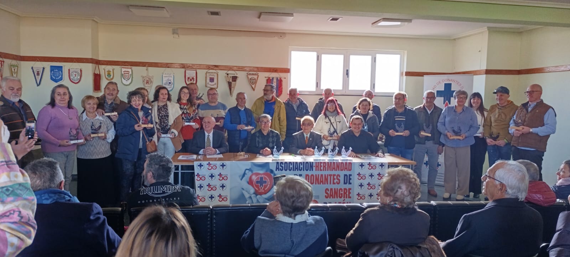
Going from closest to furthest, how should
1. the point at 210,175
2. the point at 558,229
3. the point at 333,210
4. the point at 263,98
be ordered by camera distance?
the point at 558,229 < the point at 333,210 < the point at 210,175 < the point at 263,98

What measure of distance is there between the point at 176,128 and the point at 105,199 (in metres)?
1.20

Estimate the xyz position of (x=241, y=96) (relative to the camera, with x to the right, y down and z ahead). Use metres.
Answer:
(-0.64, -0.47, 5.31)

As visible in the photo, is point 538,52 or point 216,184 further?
point 538,52

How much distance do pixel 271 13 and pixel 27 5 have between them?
3.47 metres

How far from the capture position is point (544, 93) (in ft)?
19.5

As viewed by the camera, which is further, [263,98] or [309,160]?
[263,98]

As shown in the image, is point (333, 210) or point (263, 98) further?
point (263, 98)

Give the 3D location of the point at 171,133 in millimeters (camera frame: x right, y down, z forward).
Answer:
(-1427, 58, 4625)

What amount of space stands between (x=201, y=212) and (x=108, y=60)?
5.29m

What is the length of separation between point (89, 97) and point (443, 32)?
20.0 ft

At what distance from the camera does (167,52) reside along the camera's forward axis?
669cm

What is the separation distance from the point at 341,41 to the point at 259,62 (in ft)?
5.50

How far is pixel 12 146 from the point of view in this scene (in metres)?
2.62

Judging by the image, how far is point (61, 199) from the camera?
1810 mm

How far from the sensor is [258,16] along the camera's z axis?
5.67m

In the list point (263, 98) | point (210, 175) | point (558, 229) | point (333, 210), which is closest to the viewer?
point (558, 229)

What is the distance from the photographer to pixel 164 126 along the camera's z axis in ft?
15.2

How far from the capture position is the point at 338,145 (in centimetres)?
486

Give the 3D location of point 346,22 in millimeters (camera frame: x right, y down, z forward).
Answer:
(1024, -1747, 6094)

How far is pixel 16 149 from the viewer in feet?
6.97

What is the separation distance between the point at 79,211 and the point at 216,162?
7.78 ft

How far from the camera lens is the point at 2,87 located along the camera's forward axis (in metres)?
3.87
